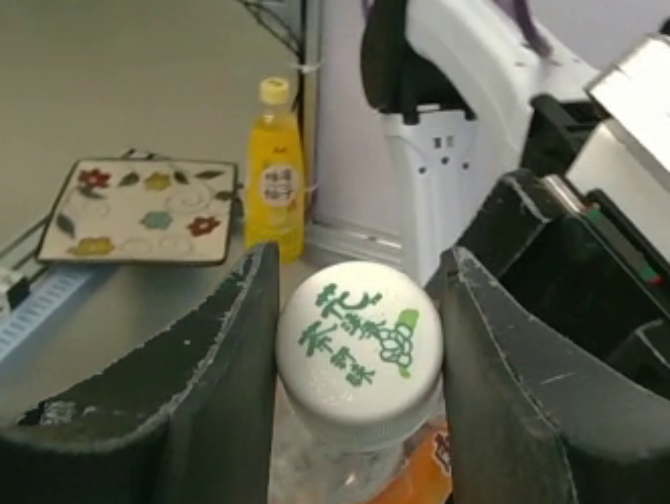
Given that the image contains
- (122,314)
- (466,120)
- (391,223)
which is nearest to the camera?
(466,120)

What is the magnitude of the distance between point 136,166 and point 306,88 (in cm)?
29.5

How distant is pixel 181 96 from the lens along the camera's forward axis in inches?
41.02

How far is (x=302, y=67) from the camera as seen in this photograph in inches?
34.10

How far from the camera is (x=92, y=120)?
113.8cm

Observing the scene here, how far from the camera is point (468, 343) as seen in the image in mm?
100

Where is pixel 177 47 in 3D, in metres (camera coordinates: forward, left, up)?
(1.001, 0.202, 0.262)

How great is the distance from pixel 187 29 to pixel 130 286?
0.329 meters

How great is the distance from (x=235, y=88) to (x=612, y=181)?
82.3cm

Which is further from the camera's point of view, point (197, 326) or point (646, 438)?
point (197, 326)

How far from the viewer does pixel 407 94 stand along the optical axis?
1.818ft

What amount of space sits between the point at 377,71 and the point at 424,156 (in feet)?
0.232

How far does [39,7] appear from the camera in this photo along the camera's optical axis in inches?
44.55

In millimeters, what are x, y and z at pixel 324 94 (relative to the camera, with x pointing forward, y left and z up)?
(896, 11, 181)

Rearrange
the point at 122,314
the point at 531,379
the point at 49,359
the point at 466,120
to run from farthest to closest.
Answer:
1. the point at 122,314
2. the point at 49,359
3. the point at 466,120
4. the point at 531,379

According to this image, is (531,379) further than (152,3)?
No

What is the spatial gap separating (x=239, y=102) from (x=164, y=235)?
0.200m

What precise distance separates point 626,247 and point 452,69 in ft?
0.866

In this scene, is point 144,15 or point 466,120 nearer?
point 466,120

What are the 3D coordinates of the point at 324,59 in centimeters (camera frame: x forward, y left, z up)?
(87.0, 1.1, 21.5)

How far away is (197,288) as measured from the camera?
89.2 centimetres

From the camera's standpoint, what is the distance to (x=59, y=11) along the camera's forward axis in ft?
3.614

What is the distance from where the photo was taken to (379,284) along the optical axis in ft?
0.386
